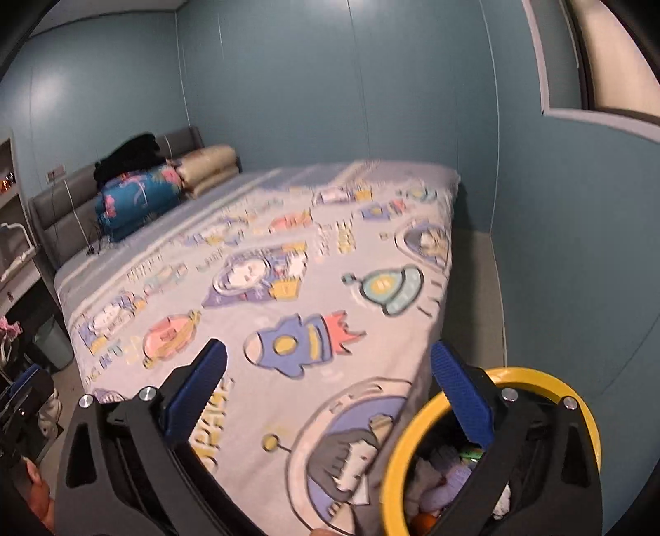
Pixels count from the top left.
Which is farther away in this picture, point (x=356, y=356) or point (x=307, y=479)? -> Point (x=356, y=356)
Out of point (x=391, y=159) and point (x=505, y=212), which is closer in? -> Point (x=505, y=212)
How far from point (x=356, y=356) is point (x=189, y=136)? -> Approx. 2.632m
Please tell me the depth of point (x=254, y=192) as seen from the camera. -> Approx. 1.362m
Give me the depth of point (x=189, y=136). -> Approx. 2.011m
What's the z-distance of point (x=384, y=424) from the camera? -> Approx. 0.281m
